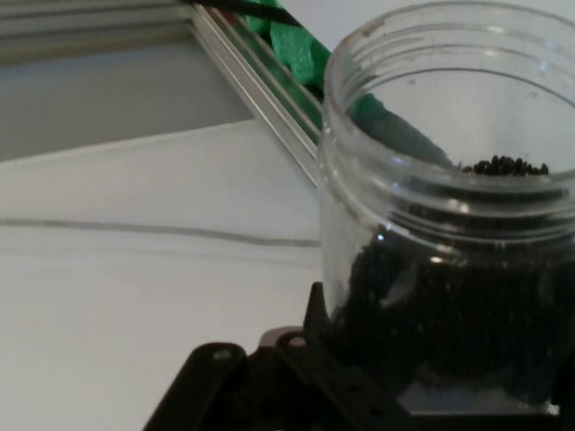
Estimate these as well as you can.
Operator: How far from the camera would you say point 84,370 is? Round it. Use a full sentence.
Robot: Point 84,370 has a depth from the camera of 55 centimeters.
Operator: How far from the camera would you say point 8,114 is? Round it. Use a full sentence.
Robot: Point 8,114 has a depth from the camera of 81 centimeters.
Operator: How far from the camera would you say point 243,209 is? Round it. Use a full sentence.
Robot: Point 243,209 has a depth from the camera of 72 centimeters.
